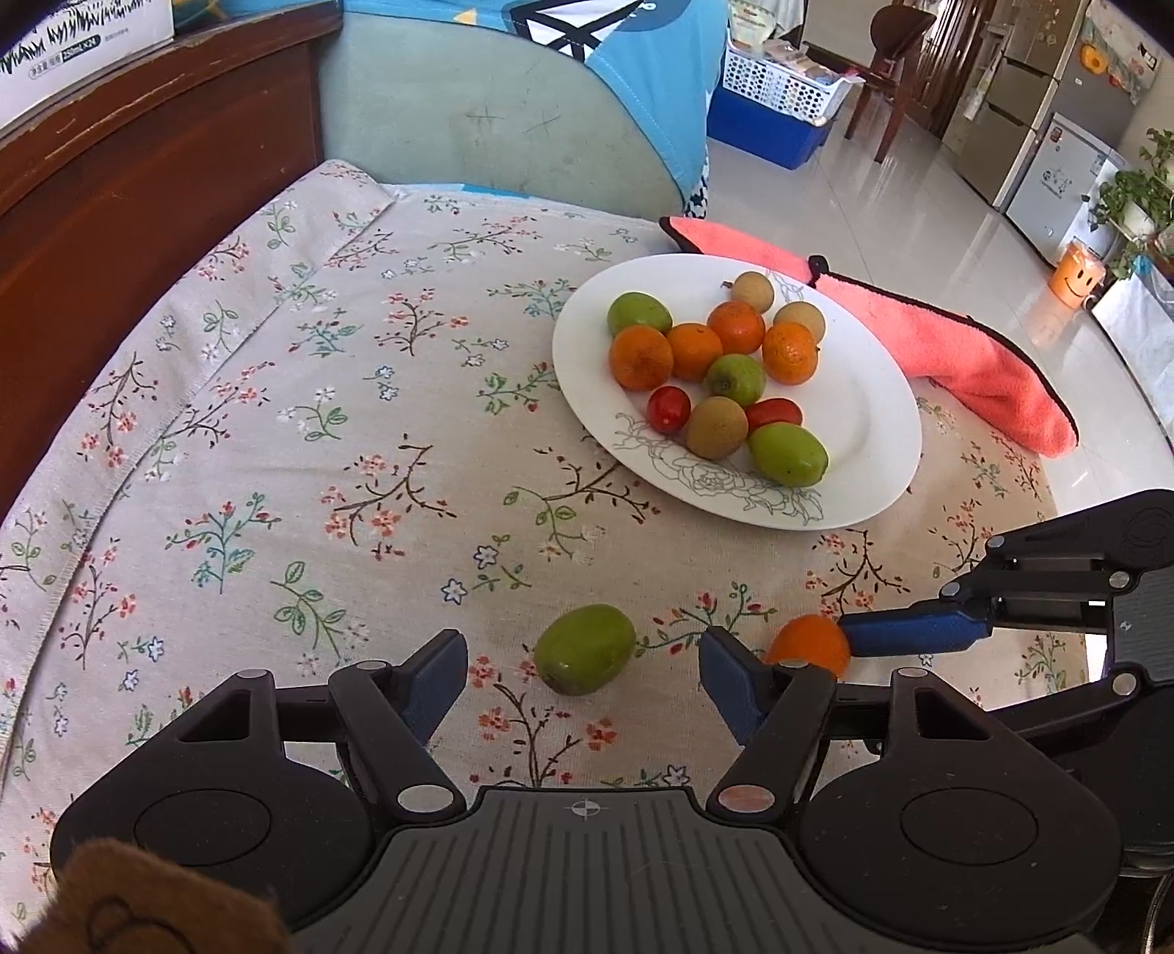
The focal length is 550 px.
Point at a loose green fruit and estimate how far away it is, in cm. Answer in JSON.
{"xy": [584, 646], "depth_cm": 16.9}
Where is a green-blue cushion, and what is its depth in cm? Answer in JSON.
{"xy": [498, 125], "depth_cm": 34.7}
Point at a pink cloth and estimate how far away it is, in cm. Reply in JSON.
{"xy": [954, 353], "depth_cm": 29.0}
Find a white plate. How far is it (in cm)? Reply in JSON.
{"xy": [866, 434], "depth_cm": 26.3}
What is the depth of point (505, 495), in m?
0.222
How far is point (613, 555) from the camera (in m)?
0.214
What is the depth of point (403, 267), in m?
0.314
